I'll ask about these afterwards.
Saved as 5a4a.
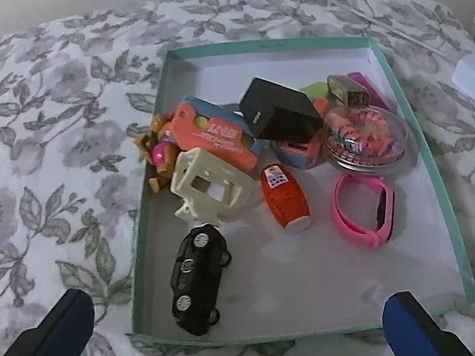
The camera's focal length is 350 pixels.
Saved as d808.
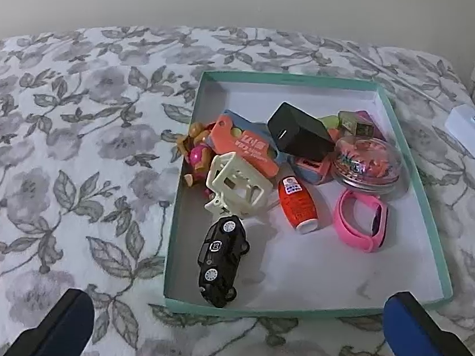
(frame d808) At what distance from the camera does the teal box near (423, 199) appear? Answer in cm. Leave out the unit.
29.6
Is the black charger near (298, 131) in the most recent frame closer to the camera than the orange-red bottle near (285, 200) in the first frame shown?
no
